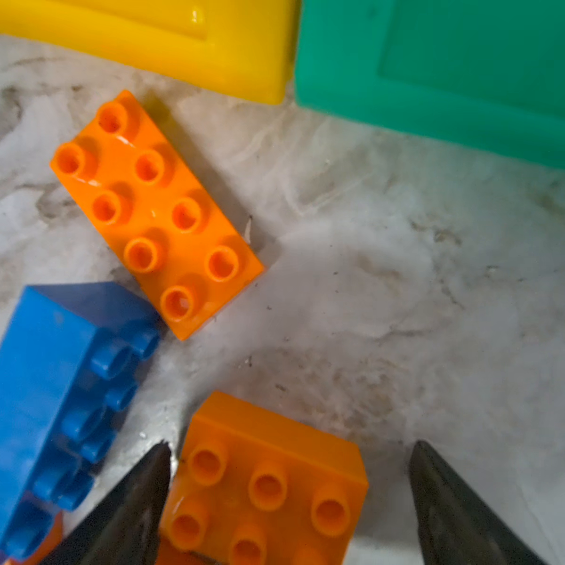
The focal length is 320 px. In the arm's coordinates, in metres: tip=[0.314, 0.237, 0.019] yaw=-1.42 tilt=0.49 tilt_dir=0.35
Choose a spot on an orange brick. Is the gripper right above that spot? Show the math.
Orange brick: pixel (266, 489)
Spot straight below the gripper: (292, 460)
Gap right in the picture ≈ -0.005 m
Gap up in the picture ≈ 0.002 m
Picture right, in the arm's axes = (cos(yaw), sin(yaw)) = (cos(-1.42), sin(-1.42)) = (0.150, -0.989)
Picture up, in the arm's axes = (-sin(yaw), cos(yaw)) = (0.989, 0.150)
Move = gap right × picture right + gap up × picture up = -0.005 × (0.150, -0.989) + 0.002 × (0.989, 0.150) = (0.001, 0.005) m
New position = tip + move = (0.314, 0.237) + (0.001, 0.005) = (0.315, 0.242) m
Length of the move = √(0.001² + 0.005²) = 0.005 m
Lined up (within 0.02 m)? 0.005 < 0.02, so yes
